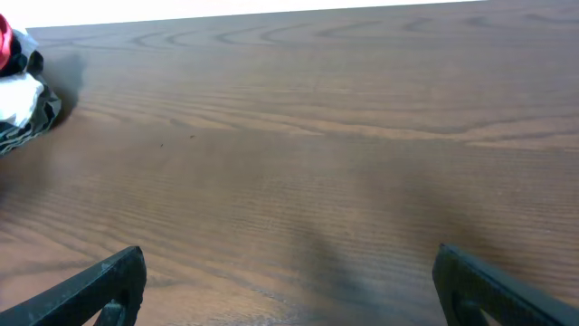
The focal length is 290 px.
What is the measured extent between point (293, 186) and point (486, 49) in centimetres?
32.8

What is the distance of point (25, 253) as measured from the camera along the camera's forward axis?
0.919ft

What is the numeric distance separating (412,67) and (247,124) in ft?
0.754

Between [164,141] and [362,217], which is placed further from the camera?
[164,141]

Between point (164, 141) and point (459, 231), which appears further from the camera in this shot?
point (164, 141)

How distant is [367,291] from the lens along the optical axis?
210 mm

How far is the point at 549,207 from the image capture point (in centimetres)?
22.9

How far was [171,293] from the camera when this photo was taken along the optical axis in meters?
0.231

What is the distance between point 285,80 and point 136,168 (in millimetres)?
224

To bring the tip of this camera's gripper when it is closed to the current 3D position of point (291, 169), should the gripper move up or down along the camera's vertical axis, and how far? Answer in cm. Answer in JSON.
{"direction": "up", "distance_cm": 2.7}

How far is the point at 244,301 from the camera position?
218mm

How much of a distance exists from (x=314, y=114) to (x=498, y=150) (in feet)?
0.619

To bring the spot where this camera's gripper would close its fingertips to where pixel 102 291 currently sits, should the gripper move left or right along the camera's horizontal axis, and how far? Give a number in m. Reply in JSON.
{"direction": "left", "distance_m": 0.049}

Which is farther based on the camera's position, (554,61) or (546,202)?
(554,61)

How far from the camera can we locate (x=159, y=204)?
0.295 metres

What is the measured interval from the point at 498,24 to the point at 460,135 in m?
0.254

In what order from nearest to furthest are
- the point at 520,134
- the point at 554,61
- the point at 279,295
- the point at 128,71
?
the point at 279,295, the point at 520,134, the point at 554,61, the point at 128,71

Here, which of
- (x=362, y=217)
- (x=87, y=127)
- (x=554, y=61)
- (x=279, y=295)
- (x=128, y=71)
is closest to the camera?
(x=279, y=295)

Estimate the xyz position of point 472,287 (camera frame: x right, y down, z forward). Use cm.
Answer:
(4.7, 3.2, 7.4)

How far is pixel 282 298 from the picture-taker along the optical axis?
21.5cm

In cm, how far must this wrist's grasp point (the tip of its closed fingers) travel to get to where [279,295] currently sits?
13.9

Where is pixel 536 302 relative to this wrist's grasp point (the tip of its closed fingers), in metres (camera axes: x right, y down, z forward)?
(0.054, -0.005, -0.032)

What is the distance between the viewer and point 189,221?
27.6 cm

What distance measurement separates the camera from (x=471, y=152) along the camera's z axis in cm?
27.7

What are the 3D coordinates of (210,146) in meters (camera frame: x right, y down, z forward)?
(-0.089, -0.018, 0.343)

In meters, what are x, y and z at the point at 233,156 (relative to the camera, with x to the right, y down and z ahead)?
(-0.059, -0.006, 0.326)

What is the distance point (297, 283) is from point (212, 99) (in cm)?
28.3
